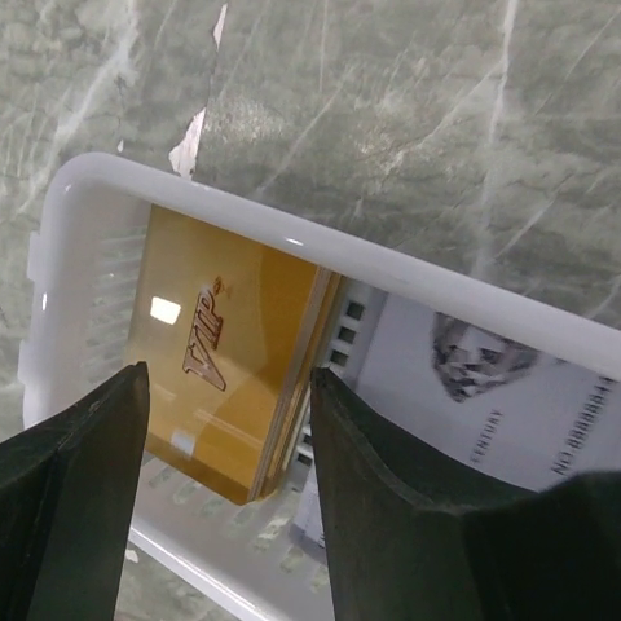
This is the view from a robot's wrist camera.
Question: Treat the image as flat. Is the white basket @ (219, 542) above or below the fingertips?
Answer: Below.

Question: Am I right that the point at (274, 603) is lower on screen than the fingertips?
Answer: Yes.

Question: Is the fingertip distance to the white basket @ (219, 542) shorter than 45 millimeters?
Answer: No.

